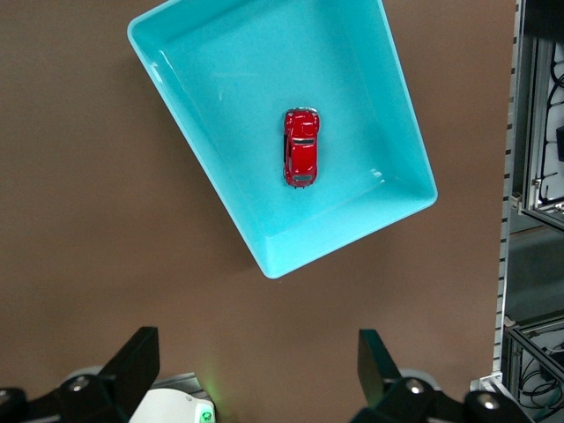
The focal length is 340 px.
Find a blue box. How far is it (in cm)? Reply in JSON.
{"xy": [230, 63], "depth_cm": 42.9}
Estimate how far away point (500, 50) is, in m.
0.47
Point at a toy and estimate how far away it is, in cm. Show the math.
Location: (302, 119)
Opposite edges: (301, 107), (301, 187)
Span in pixels = 187 − 107 = 80 px
Real span ≈ 10.3 cm
Depth = focal length × real span / span in pixels = 340 × 10.3 / 80 = 43.8 cm
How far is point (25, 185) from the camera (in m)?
0.46
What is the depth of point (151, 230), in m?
0.51
